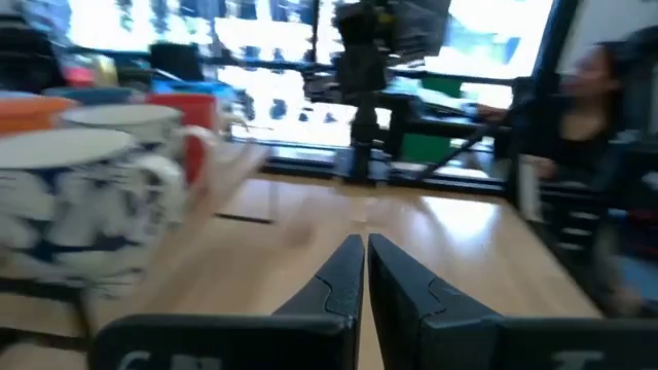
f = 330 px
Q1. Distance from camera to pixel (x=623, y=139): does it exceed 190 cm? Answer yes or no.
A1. No

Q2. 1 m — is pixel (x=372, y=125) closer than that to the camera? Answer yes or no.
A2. Yes

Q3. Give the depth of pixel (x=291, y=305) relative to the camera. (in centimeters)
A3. About 6.1 cm from the camera.

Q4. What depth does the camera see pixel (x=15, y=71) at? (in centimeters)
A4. 190.8 cm from the camera.

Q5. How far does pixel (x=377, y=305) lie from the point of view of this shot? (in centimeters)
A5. 9.0 cm or so.

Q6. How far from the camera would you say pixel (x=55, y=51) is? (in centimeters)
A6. Around 193.6 cm.

